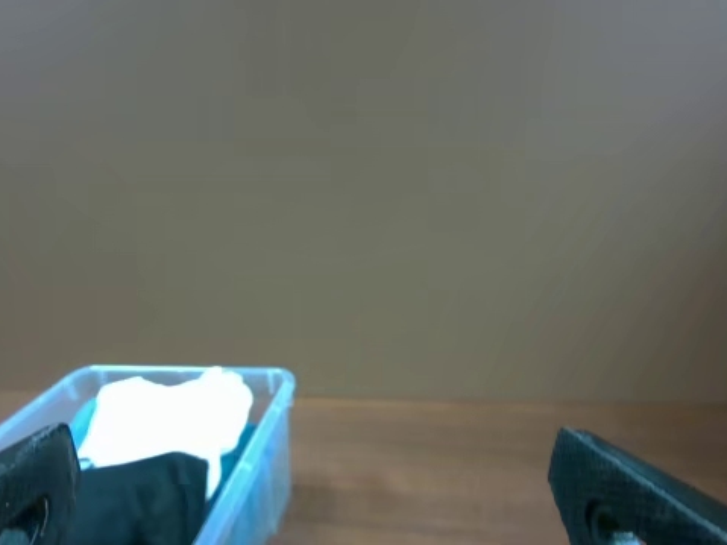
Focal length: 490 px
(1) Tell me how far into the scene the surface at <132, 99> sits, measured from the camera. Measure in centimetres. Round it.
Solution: 60 cm
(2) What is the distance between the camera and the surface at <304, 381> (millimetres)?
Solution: 711 mm
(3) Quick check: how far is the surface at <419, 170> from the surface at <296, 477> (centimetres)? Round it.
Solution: 38 cm
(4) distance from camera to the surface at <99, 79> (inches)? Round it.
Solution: 23 in
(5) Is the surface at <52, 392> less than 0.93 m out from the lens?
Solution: yes
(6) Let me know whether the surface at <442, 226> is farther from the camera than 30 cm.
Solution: yes
